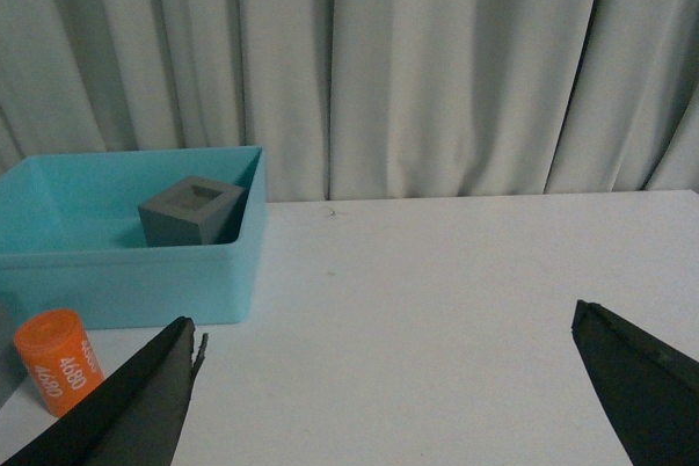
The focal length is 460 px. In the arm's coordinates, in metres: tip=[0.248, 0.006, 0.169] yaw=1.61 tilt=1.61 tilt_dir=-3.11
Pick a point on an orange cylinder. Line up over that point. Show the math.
Orange cylinder: pixel (53, 344)
Spot straight below the gripper: below the picture
Gap right in the picture ≈ -0.223 m
Gap up in the picture ≈ 0.185 m
Picture right, in the arm's axes = (cos(yaw), sin(yaw)) = (cos(1.61), sin(1.61)) = (-0.039, 0.999)
Picture up, in the arm's axes = (-sin(yaw), cos(yaw)) = (-0.999, -0.039)
Move = gap right × picture right + gap up × picture up = -0.223 × (-0.039, 0.999) + 0.185 × (-0.999, -0.039) = (-0.176, -0.230) m
Target = tip + move = (0.248, 0.006) + (-0.176, -0.230) = (0.072, -0.224) m
Length of the move = √((-0.176)² + (-0.230)²) = 0.290 m
Lined up before the move (within 0.02 m)? 0.290 ≥ 0.02, so no
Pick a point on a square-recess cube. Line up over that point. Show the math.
Square-recess cube: pixel (193, 213)
Spot straight below the gripper: below the picture
Gap right in the picture ≈ -0.161 m
Gap up in the picture ≈ 0.367 m
Picture right, in the arm's axes = (cos(yaw), sin(yaw)) = (cos(1.61), sin(1.61)) = (-0.039, 0.999)
Picture up, in the arm's axes = (-sin(yaw), cos(yaw)) = (-0.999, -0.039)
Move = gap right × picture right + gap up × picture up = -0.161 × (-0.039, 0.999) + 0.367 × (-0.999, -0.039) = (-0.360, -0.175) m
Target = tip + move = (0.248, 0.006) + (-0.360, -0.175) = (-0.112, -0.169) m
Length of the move = √((-0.360)² + (-0.175)²) = 0.400 m
Lined up before the move (within 0.02 m)? 0.400 ≥ 0.02, so no
